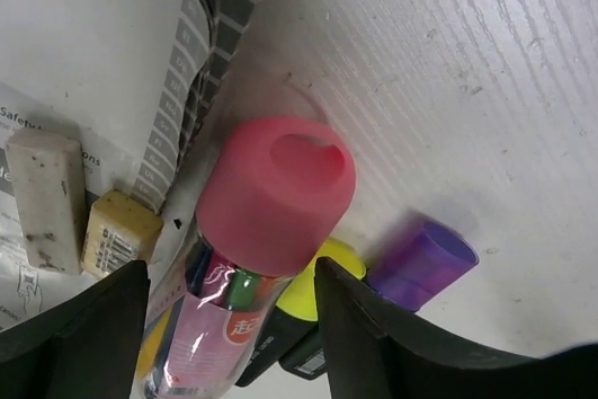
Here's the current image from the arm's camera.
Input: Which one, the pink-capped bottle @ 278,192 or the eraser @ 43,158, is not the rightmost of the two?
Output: the eraser
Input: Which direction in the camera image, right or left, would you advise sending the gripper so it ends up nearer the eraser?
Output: left
